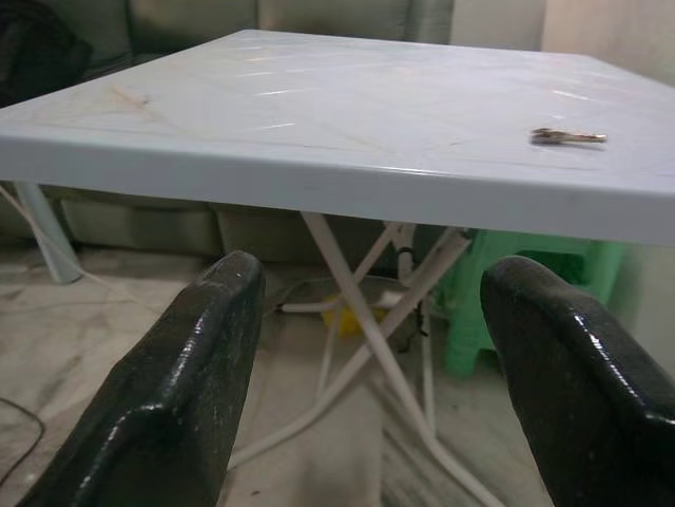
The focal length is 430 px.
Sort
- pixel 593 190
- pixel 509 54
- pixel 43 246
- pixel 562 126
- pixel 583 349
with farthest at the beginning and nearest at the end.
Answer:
pixel 43 246 > pixel 509 54 > pixel 562 126 > pixel 593 190 > pixel 583 349

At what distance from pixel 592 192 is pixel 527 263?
0.223m

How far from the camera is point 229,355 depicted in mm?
71

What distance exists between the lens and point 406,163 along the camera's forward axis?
0.295 meters

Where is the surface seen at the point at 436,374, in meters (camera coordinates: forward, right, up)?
(1.039, 0.241, -0.311)

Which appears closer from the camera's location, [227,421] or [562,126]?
[227,421]

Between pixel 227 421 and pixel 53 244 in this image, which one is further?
pixel 53 244

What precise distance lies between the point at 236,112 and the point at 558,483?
375 mm

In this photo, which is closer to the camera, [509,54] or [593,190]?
[593,190]

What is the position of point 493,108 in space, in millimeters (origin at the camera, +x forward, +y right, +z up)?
(441, 161, 143)

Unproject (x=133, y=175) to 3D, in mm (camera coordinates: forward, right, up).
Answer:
(321, -153, 53)

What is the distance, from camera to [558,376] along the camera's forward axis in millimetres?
69

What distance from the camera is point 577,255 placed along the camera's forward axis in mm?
884

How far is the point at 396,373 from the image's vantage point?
68.4 centimetres

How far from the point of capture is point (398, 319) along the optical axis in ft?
2.092

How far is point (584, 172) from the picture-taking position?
0.957 ft

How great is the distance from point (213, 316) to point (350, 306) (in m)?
0.568

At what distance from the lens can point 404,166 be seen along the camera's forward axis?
29.2 cm

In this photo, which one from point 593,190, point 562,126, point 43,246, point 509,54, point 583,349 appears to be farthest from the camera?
point 43,246

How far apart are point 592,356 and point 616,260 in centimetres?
94.5

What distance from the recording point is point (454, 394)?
3.243 feet

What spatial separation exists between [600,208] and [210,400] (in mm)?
293

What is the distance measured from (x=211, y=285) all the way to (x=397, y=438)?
0.920 m
